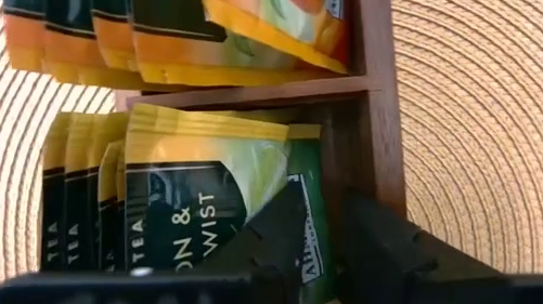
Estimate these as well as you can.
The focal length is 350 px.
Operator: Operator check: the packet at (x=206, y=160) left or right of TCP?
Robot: left
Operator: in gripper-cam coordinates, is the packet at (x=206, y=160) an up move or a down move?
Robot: up
